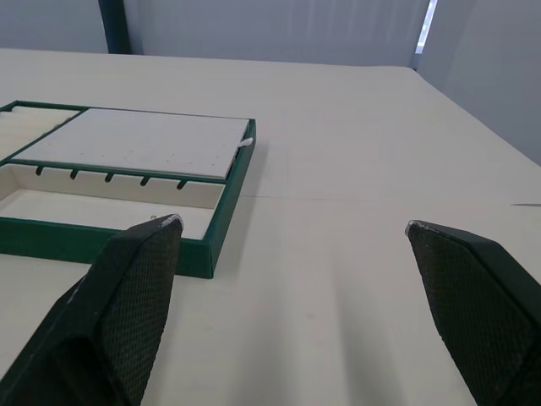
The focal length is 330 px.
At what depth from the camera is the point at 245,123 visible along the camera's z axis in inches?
11.13

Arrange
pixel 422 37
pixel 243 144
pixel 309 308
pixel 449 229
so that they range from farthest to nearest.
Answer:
pixel 422 37 → pixel 243 144 → pixel 309 308 → pixel 449 229

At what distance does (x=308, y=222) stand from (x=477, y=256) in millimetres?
134

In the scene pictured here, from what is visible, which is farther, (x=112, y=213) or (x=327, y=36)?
(x=327, y=36)

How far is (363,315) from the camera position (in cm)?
15.0

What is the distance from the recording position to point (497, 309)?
6.4 centimetres

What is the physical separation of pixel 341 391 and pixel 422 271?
60mm

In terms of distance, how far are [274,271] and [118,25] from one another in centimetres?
95.5

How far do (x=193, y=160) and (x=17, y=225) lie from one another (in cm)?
10.6

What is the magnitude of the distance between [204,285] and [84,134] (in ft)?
0.569

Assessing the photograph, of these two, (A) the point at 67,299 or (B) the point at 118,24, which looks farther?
(B) the point at 118,24

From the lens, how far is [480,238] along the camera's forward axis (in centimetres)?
7.6

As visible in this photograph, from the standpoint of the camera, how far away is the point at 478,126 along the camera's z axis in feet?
1.186

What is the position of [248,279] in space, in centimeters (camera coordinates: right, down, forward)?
(-1.2, 3.8, 16.4)

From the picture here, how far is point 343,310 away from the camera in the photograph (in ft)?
0.497

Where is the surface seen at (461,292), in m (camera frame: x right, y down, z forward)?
(0.044, 0.020, 0.075)

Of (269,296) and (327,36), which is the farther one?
(327,36)

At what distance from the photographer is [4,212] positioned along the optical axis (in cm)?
19.3

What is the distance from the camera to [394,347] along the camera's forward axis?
136 millimetres

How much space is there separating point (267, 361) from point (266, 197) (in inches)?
4.42

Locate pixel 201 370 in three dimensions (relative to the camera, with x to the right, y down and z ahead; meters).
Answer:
(-0.026, 0.062, 0.122)

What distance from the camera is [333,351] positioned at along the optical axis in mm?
136

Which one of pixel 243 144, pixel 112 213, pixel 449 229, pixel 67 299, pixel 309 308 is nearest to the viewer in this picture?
pixel 67 299
